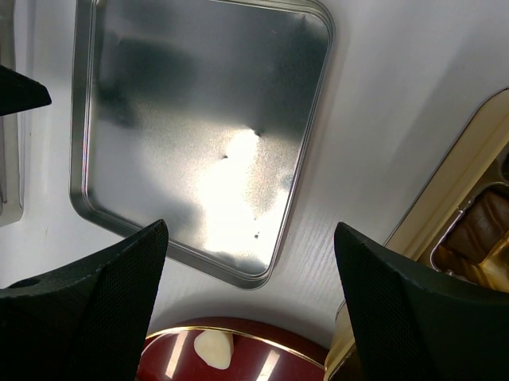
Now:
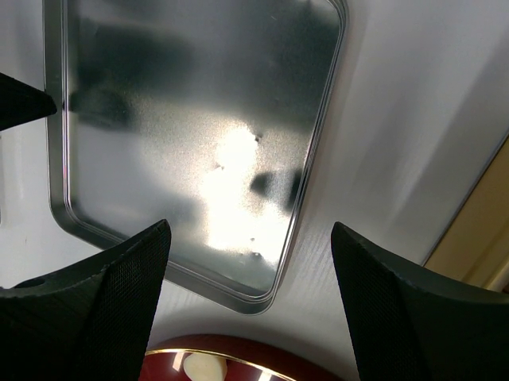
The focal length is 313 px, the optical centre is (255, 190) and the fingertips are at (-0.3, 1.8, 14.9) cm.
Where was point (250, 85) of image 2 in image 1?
[253, 88]
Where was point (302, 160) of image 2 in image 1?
[296, 152]
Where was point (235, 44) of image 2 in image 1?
[239, 53]
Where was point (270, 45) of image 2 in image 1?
[271, 54]
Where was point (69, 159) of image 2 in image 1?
[88, 152]
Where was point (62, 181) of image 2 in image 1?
[81, 173]
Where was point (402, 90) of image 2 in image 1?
[381, 93]
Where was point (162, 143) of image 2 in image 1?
[170, 142]
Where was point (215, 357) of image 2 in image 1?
[224, 333]
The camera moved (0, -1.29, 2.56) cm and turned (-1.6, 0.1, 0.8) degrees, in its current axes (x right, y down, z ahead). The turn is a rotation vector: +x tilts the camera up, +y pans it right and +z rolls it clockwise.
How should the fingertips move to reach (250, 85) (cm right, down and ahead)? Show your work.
Same point in image 1: (253, 88)
Lens distortion: small
With the camera's turn undone = (253, 88) rotated by (1.6, -0.1, -0.8) degrees = (251, 78)
Parallax in y = 78 - 85 = -7 px, too small to triangulate
Estimated depth: about 16.6 cm
Right of the camera = (x - centre x) * depth / focal length = (250 - 255) * 16.6 / 313 = -0.3 cm
Down from the camera = (y - centre y) * depth / focal length = (85 - 190) * 16.6 / 313 = -5.6 cm
From the fingertips = (right, down, depth) - fingertips = (-0.3, -5.6, 16.6) - (-0.3, 1.8, 14.9) = (0.0, -7.4, 1.7) cm
Is that point where the fingertips would close? no
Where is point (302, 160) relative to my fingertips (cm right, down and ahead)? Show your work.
Same point in image 1: (296, 152)
Lens distortion: small
With the camera's turn undone = (296, 152) rotated by (1.6, -0.1, -0.8) degrees = (295, 143)
Parallax in y = 143 - 160 = -17 px
Pixels from centre = 143 - 190 = -47 px
Depth = (focal length * move down - pixels from centre * move ahead) / parallax = (313 * (-1.29) - (-47) * 2.56) / (-17) = (-403.77 - (-120.32)) / (-17) = -283.45 / (-17) = 16.7 cm
Right of the camera = (x - centre x) * depth / focal length = (302 - 255) * 16.7 / 313 = 2.5 cm
Down from the camera = (y - centre y) * depth / focal length = (160 - 190) * 16.7 / 313 = -1.6 cm
From the fingertips = (right, down, depth) - fingertips = (2.5, -1.6, 16.7) - (-0.3, 1.8, 14.9) = (2.8, -3.4, 1.8) cm
Is that point where the fingertips would close? no
